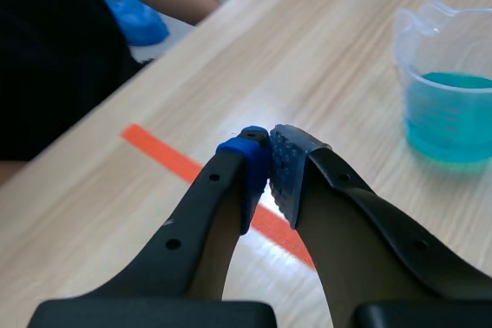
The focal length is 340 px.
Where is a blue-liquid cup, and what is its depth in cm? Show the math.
Position in the image: (456, 55)
Edge pixels: (455, 10), (455, 161)
Size in pixels = 161 − 10 = 151 px
Actual size ≈ 11.4 cm
Depth = focal length × actual size / size in pixels = 340 × 11.4 / 151 = 25.7 cm
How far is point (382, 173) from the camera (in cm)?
27.6
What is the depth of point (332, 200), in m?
0.078
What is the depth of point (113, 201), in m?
0.312
